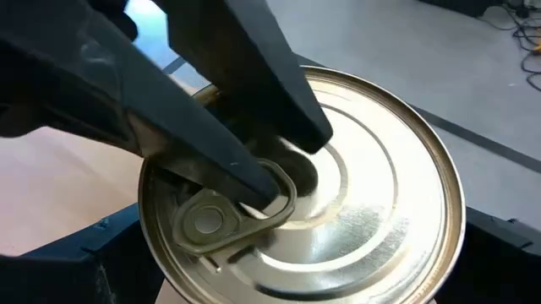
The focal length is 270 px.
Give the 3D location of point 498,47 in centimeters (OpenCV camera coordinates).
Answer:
(144.8, -65.4, 171.5)

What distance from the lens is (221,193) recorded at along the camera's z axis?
6.9 centimetres

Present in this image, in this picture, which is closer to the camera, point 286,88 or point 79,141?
point 286,88

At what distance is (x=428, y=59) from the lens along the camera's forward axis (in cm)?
167.3

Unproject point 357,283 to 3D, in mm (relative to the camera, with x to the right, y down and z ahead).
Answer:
(21, 31, 65)

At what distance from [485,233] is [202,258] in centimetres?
7.0

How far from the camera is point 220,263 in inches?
2.69

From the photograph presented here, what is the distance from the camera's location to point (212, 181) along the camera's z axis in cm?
6.4

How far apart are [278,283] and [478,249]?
51 mm

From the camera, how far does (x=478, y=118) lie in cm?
143.4

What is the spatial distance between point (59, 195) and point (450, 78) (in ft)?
6.270

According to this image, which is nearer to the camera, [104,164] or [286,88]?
[286,88]

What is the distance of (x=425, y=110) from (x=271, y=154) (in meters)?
1.642

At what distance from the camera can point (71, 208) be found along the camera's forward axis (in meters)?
0.161

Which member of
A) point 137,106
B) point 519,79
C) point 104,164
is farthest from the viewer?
point 519,79

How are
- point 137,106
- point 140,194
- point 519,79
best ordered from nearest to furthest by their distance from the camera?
point 137,106, point 140,194, point 519,79

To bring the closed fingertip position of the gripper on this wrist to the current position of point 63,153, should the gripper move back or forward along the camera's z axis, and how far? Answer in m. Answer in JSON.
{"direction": "forward", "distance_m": 0.072}

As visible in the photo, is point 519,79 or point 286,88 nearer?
point 286,88

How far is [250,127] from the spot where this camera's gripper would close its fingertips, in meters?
0.038

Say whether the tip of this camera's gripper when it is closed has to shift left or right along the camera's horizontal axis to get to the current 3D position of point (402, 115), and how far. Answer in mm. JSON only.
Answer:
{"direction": "right", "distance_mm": 32}

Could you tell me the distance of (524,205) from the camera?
1.187 metres

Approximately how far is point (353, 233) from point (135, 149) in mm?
59

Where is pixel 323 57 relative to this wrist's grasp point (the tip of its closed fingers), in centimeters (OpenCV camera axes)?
(32.6, -60.3, 159.2)

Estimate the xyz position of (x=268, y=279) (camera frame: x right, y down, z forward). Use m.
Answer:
(0.000, 0.031, 0.066)

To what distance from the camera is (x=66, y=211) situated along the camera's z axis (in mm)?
160

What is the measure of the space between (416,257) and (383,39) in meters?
2.004

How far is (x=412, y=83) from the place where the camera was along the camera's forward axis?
1577 mm
